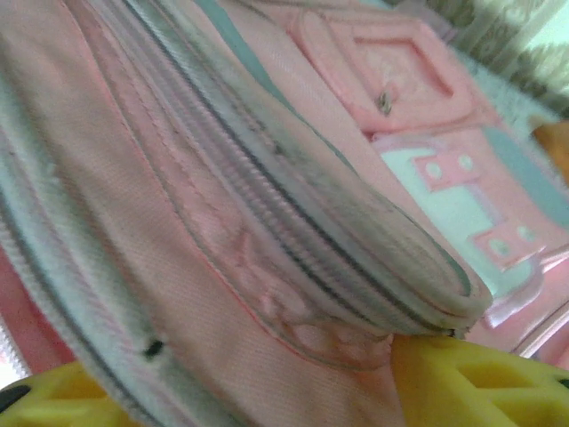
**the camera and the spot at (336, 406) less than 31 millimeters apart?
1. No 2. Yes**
1.

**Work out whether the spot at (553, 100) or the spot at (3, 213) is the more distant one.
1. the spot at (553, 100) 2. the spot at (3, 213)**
1.

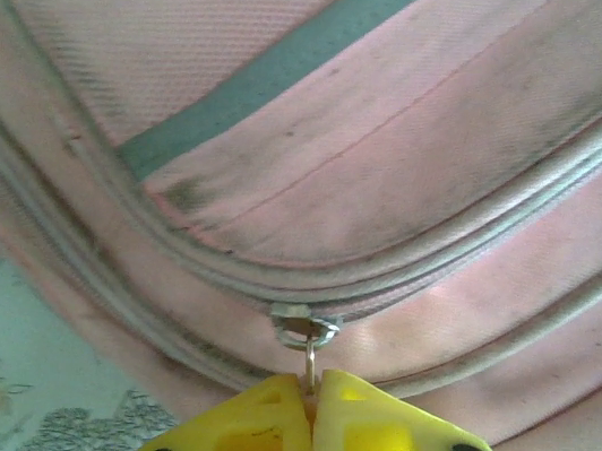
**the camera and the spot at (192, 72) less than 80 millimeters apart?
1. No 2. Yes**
1.

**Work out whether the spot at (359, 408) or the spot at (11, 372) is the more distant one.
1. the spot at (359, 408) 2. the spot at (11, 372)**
2.

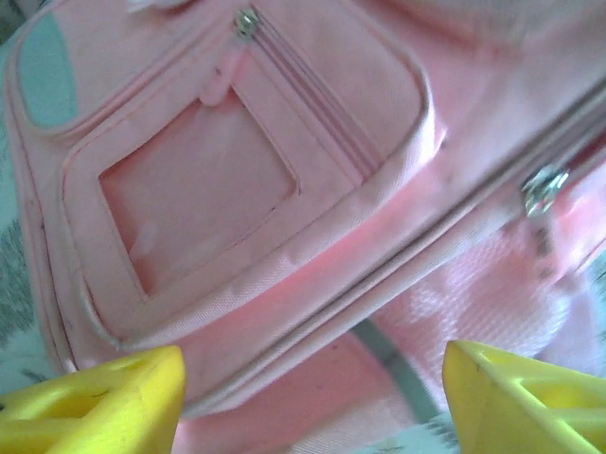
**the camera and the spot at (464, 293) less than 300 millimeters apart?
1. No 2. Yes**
2.

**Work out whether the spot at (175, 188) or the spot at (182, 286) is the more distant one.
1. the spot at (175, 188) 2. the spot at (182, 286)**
1.

